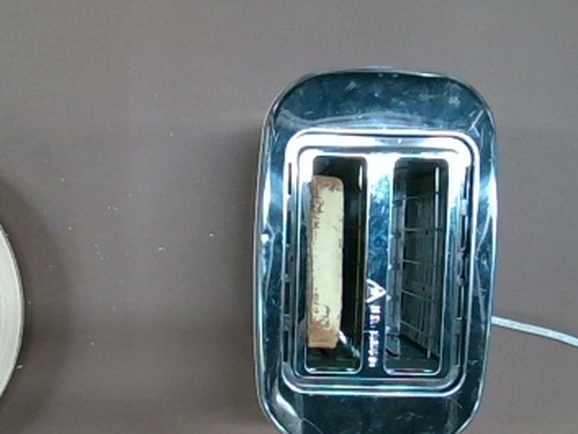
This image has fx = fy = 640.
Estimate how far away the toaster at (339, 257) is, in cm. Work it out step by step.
True size ≈ 15.8 cm
Edges: (253, 255), (496, 263)
Size in pixels = √((496 - 253)² + (263 - 255)²) = 243 px
Distance = focal length × true size / size in pixels = 640 × 15.8 / 243 = 41.6 cm
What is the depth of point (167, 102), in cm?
57.4
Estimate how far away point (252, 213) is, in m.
0.58
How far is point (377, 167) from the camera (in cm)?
40.1
